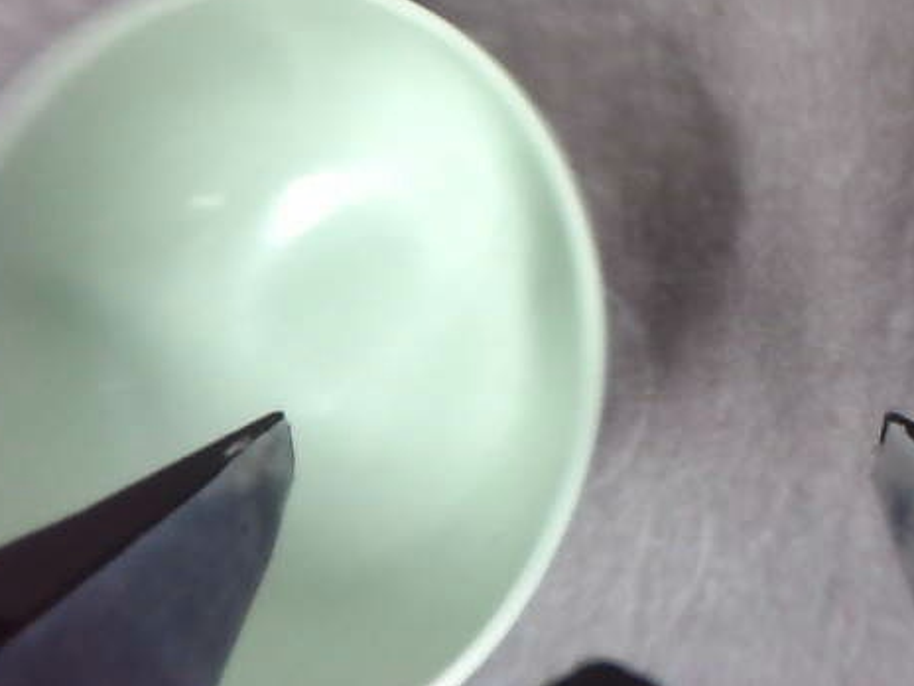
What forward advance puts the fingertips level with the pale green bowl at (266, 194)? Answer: 7.4 centimeters.
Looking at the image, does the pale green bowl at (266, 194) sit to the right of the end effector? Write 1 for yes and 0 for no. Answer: 0
